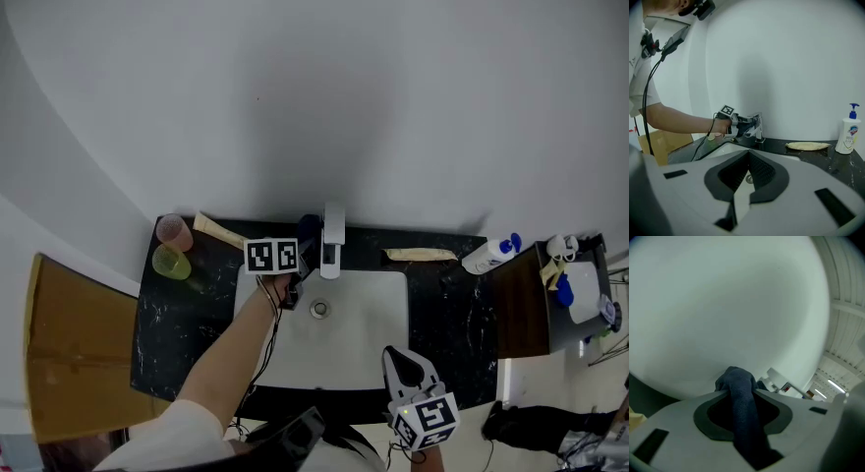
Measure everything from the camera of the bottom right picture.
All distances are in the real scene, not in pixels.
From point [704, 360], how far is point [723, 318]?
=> about 3.0 in
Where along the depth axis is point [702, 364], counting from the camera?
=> about 4.2 in
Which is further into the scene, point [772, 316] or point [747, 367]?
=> point [747, 367]
